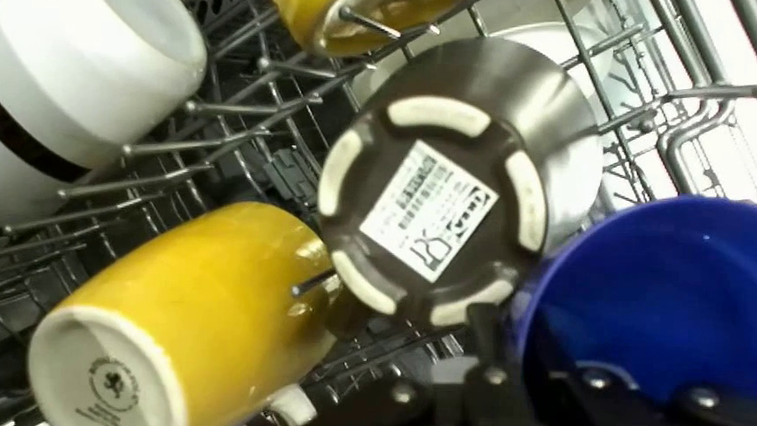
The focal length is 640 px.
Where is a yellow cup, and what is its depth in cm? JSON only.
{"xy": [186, 333], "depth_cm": 19.3}
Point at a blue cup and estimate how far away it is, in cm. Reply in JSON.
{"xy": [718, 306], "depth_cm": 17.7}
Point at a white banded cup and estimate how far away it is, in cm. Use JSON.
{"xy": [44, 88], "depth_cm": 23.9}
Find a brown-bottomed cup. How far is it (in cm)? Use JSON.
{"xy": [438, 219], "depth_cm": 16.9}
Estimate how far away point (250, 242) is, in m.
0.237
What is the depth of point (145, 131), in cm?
27.5
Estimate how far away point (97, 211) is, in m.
0.288
